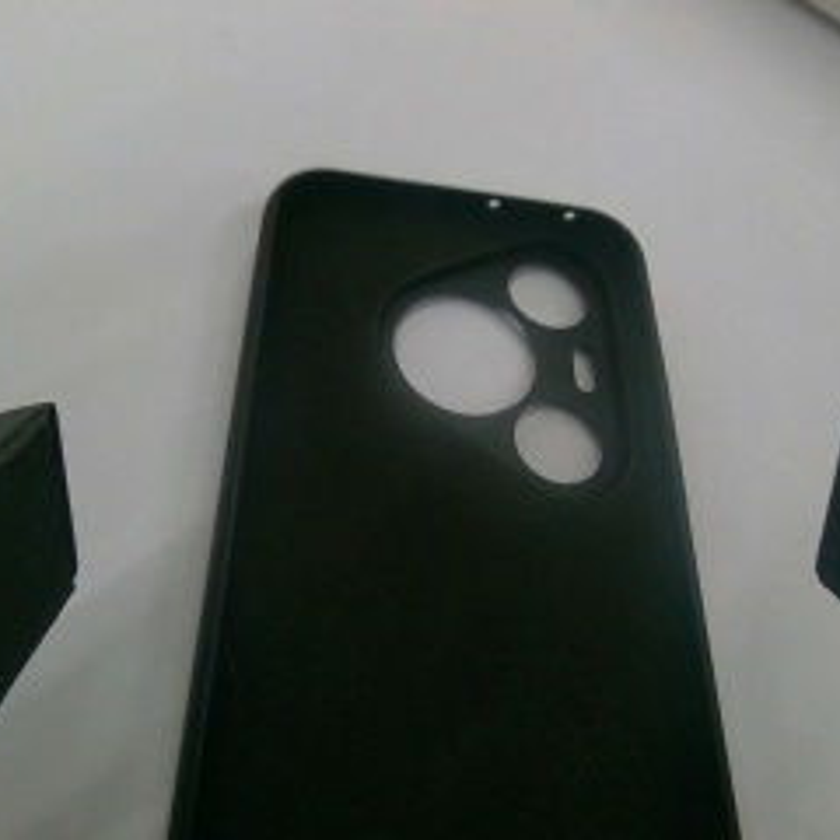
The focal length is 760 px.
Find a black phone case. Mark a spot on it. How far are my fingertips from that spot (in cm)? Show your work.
Where the fingertips would meet: pixel (433, 463), depth ≈ 11.2 cm
Black phone case: pixel (453, 680), depth ≈ 11.8 cm
Ahead = object depth - fingertip depth = 11.8 - 11.2 = 0.6 cm
Right of the fingertips ≈ 0.4 cm
Down from the fingertips ≈ 3.4 cm
Straight-line distance = √(ahead² + right² + down²) = √(0.6² + 0.4² + 3.4²) = 3.5 cm
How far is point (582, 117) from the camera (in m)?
0.20
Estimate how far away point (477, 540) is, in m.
0.13
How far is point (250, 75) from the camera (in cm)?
18.5
